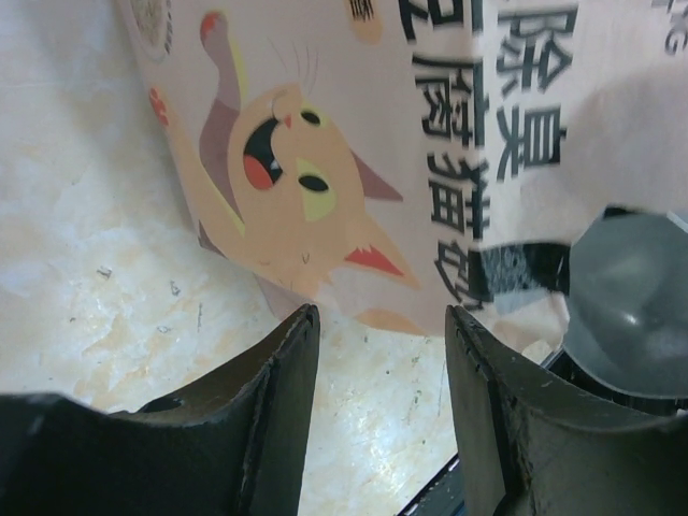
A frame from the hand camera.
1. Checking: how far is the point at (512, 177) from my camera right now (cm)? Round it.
14 centimeters.
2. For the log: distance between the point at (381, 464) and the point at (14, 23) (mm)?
398 millimeters.
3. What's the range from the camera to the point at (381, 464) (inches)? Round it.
16 inches.
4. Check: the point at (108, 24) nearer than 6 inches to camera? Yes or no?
No.
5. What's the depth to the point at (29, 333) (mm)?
251 millimeters.
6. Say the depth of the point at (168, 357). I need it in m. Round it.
0.29 meters.
